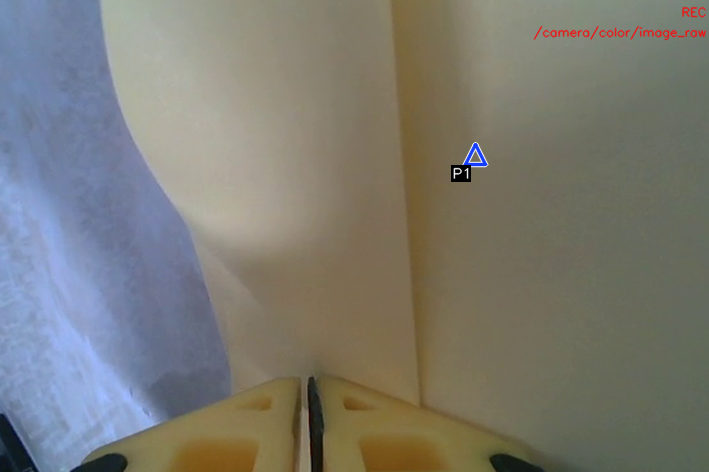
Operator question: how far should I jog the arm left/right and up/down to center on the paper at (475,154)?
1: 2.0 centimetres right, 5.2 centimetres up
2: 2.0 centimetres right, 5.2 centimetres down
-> 1
